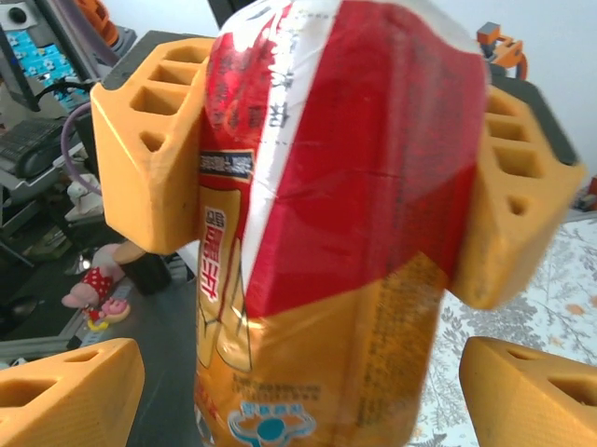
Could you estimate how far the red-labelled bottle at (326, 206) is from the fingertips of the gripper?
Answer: Around 0.05 metres, I'd say.
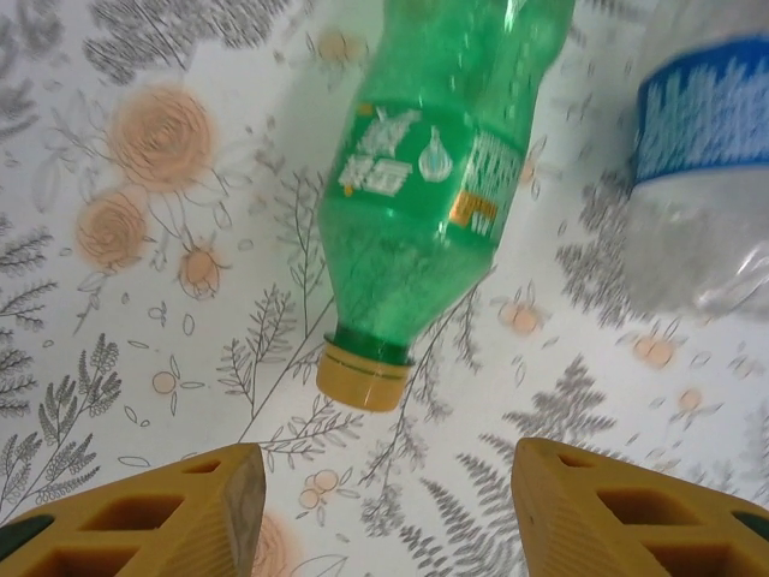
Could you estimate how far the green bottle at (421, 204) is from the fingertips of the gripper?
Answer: Around 0.07 metres, I'd say.
